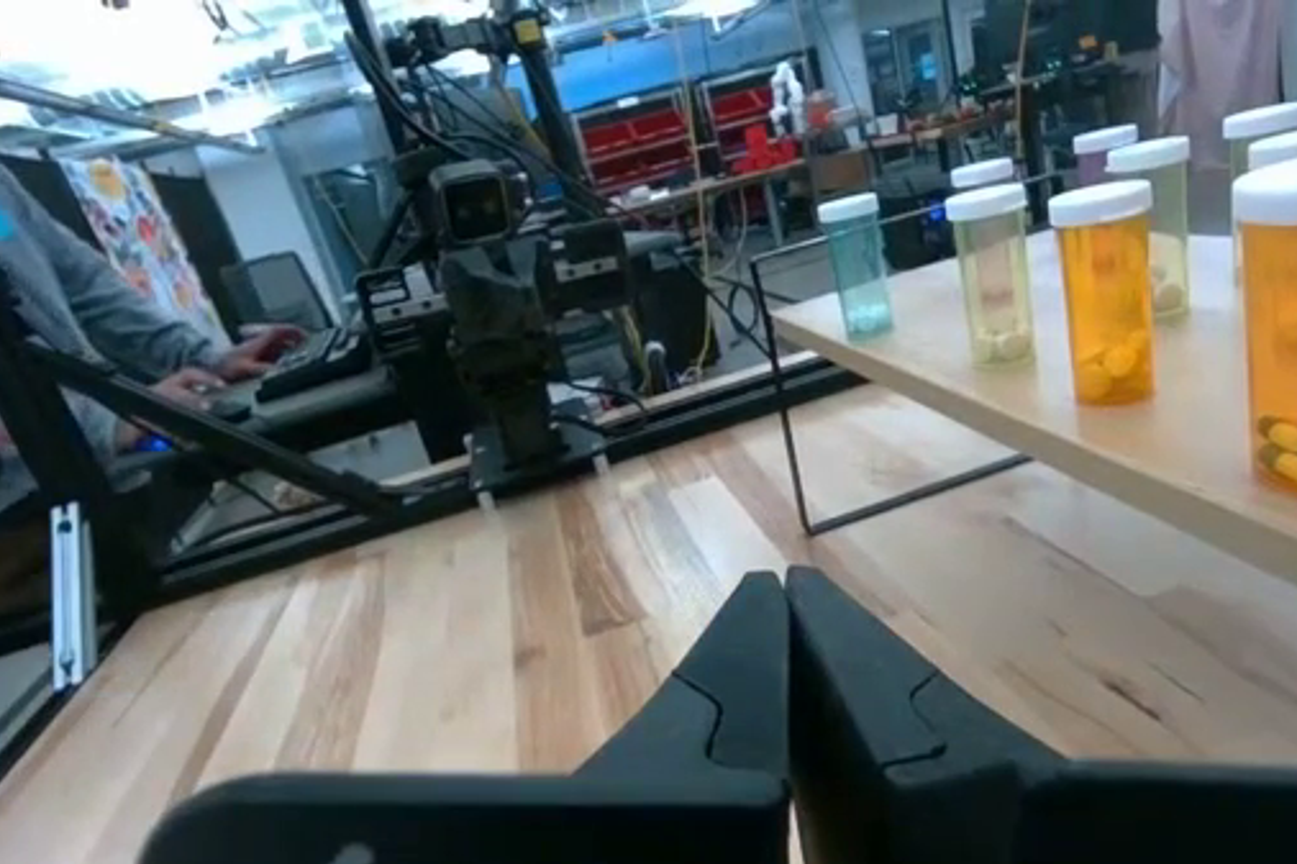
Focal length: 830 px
Determine whether the small medicine bottle seen at 1103,214 is narrower than 1 centimetre. (yes/no) Answer: No
From end to end, how long is the small medicine bottle seen at 1103,214? (Unit: cm) Round it. Reply in plain English. Answer: It comes to about 6 centimetres.
distance camera the small medicine bottle seen at 1103,214
(Unit: cm) Round it. Reply in plain English. Answer: Depth: 23 centimetres.
